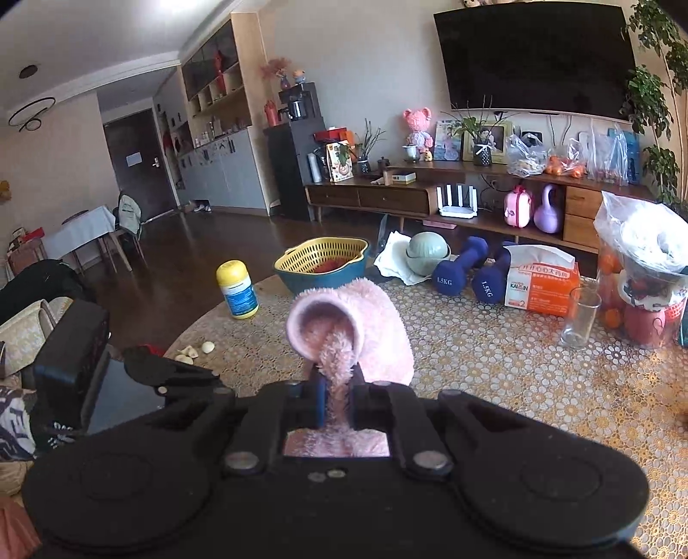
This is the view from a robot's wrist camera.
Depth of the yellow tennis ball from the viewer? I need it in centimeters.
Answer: no yellow tennis ball in view
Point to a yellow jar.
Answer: (237,289)
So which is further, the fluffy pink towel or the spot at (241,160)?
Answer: the spot at (241,160)
